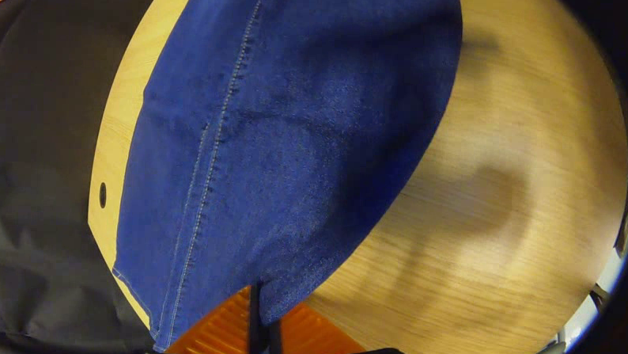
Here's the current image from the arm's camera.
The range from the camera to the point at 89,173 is 456 mm.
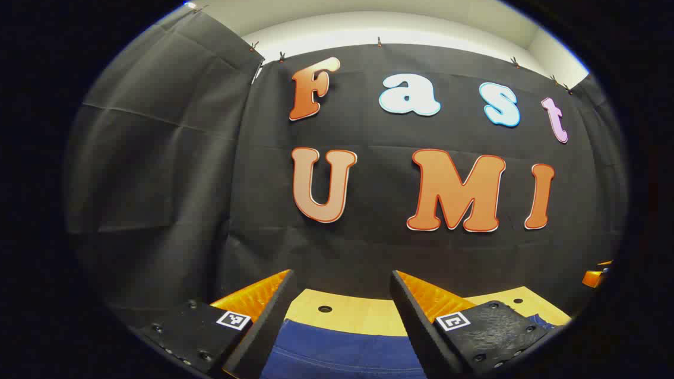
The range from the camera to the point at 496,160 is 505 mm.
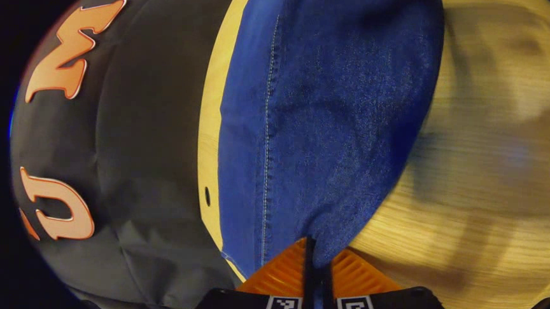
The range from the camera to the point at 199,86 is 614 mm.
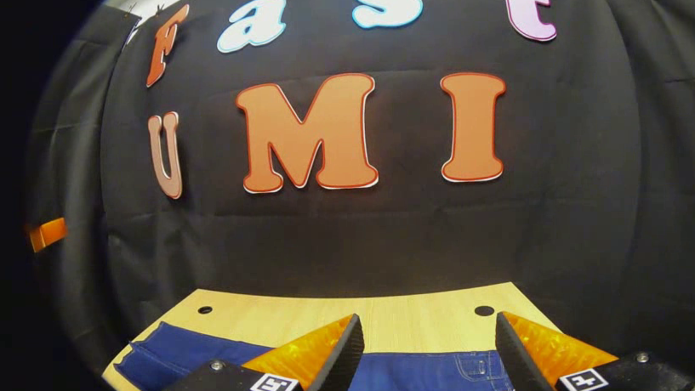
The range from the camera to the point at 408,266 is 705 mm.
